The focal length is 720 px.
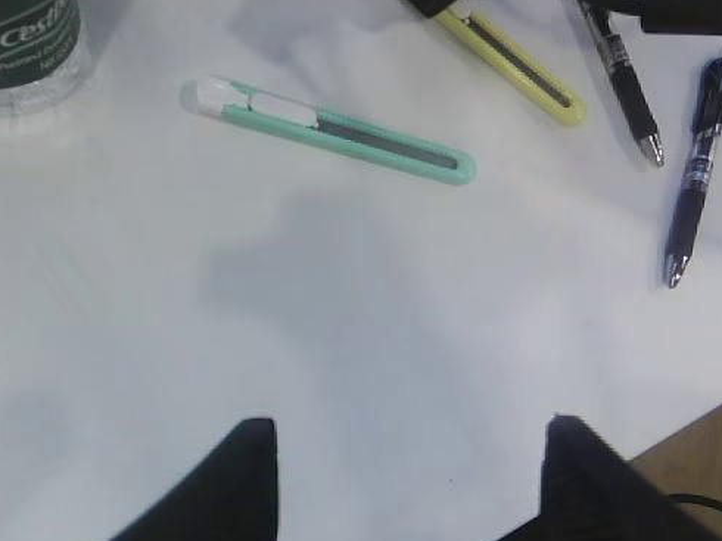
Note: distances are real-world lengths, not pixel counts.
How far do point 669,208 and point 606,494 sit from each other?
308 mm

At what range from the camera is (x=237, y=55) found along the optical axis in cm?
32.8

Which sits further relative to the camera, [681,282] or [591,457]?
[681,282]

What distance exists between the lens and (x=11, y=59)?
25.7cm

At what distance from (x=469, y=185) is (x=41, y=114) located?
184mm

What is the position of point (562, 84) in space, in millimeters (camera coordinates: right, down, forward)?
(102, -94, 364)

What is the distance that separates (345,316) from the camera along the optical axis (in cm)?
30.8

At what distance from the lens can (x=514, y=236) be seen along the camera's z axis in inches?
13.32

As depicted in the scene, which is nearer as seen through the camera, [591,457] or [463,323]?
[591,457]

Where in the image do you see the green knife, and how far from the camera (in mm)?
(332, 128), 323 mm

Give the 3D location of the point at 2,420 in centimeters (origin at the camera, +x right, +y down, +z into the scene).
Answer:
(-12.8, 5.4, 26.9)

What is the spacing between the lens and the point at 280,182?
31.7cm

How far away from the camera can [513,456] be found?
1.018ft

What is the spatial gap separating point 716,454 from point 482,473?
0.78 meters

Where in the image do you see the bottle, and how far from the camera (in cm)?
[0,24], 23.8 cm

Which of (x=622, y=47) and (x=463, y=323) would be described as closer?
(x=463, y=323)

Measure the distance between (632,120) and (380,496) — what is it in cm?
22.5

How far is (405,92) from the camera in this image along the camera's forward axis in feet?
1.13

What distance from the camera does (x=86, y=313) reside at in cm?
28.5
